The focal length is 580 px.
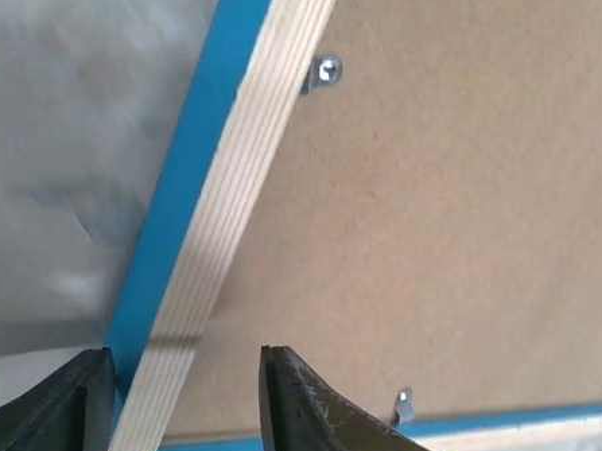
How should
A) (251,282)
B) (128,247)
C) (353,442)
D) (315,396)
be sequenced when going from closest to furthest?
(353,442) → (315,396) → (128,247) → (251,282)

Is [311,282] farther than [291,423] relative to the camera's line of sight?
Yes

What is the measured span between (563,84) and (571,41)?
1.4 centimetres

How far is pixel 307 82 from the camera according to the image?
148mm

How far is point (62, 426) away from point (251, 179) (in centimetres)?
7.1

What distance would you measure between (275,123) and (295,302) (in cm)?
6.8

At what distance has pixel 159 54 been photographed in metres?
0.127

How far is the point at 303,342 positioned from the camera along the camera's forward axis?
0.194 meters

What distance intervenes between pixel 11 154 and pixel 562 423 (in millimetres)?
335

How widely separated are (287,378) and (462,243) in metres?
0.120

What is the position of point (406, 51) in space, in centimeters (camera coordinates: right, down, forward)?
(2.7, -4.6, 16.2)

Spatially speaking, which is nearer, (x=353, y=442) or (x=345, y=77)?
(x=353, y=442)

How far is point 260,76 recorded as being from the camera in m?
0.128

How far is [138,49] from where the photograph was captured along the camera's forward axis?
12.3 cm

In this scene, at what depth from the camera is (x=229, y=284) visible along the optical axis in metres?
0.165

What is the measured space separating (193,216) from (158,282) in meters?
0.020

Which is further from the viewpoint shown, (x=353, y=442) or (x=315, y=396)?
(x=315, y=396)

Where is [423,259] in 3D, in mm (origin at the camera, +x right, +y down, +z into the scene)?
(42, 12, 209)

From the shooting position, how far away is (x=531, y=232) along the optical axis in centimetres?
23.8

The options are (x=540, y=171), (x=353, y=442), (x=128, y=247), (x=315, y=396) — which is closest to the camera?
(x=353, y=442)

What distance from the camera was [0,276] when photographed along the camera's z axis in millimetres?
127

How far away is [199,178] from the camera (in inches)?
5.23

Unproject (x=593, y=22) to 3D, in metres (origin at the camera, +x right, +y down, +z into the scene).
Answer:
(0.090, -0.063, 0.199)
